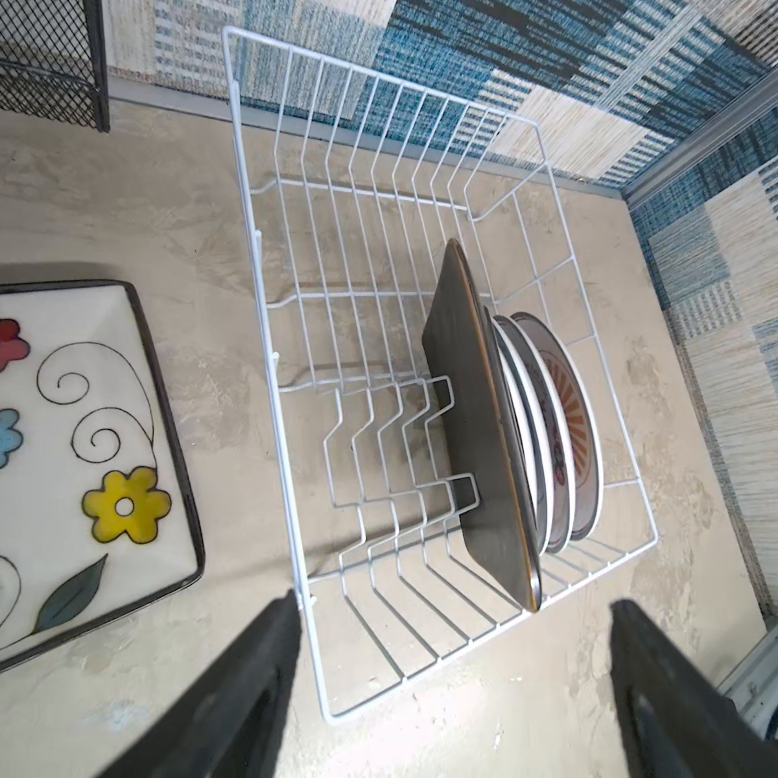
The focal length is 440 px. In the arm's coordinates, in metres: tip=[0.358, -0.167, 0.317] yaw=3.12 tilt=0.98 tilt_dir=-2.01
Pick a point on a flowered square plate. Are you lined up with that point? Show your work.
Flowered square plate: pixel (26, 520)
Going straight down, the gripper lands at: (246, 590)
Gap right in the picture ≈ -0.135 m
Gap up in the picture ≈ 0.040 m
Picture right, in the arm's axes = (cos(yaw), sin(yaw)) = (cos(3.12), sin(3.12)) = (-1.000, 0.022)
Picture up, in the arm's axes = (-sin(yaw), cos(yaw)) = (-0.022, -1.000)
Move = gap right · picture right + gap up · picture up = -0.135 · (-1.000, 0.022) + 0.040 · (-0.022, -1.000) = (0.134, -0.043) m
Target = tip + move = (0.358, -0.167) + (0.134, -0.043) = (0.492, -0.210) m
Length of the move = √(0.134² + (-0.043)²) = 0.141 m
Lined up (within 0.02 m)? 0.141 ≥ 0.02, so no
